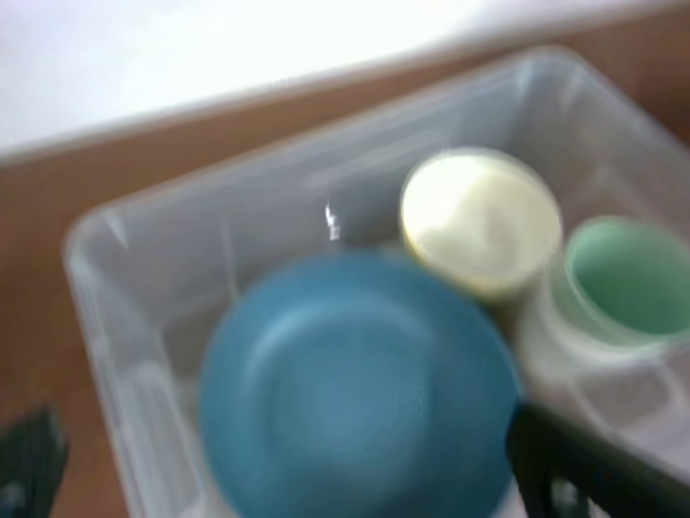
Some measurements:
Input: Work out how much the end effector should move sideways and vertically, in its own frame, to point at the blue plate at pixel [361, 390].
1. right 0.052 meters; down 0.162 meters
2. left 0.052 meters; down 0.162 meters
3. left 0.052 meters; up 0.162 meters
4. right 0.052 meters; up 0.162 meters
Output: 1
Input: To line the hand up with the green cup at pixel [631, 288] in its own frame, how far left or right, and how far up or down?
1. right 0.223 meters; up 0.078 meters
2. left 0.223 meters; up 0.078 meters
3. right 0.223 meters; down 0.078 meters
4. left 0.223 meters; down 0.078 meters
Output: 3
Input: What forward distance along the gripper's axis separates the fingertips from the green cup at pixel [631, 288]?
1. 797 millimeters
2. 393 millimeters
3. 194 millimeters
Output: 3
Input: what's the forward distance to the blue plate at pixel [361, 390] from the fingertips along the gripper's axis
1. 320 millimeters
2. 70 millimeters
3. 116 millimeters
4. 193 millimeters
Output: 4
